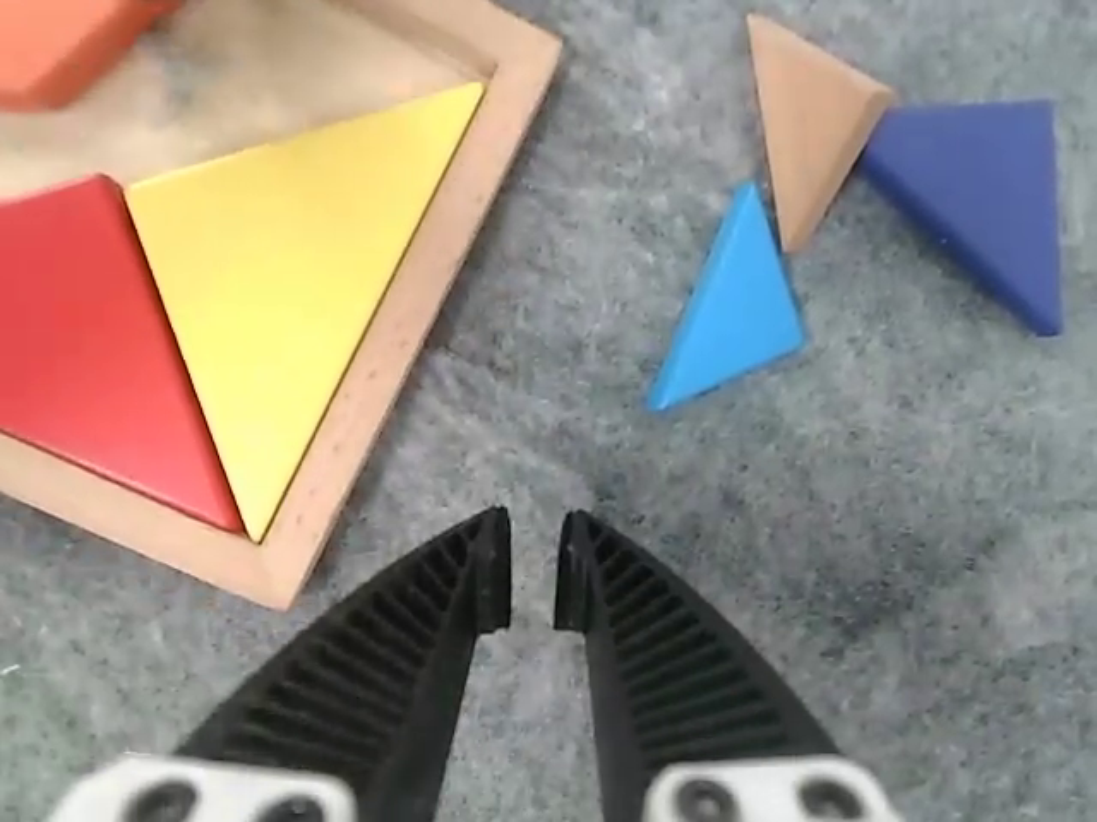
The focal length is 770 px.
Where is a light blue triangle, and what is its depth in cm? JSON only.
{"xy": [741, 317], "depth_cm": 15.4}
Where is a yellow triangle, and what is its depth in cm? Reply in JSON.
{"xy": [276, 240], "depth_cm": 14.4}
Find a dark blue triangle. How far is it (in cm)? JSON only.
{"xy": [969, 170], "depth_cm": 15.9}
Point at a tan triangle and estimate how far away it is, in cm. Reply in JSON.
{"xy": [820, 107], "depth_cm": 15.1}
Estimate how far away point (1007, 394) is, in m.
0.170
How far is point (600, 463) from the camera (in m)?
0.160
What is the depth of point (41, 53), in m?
0.141
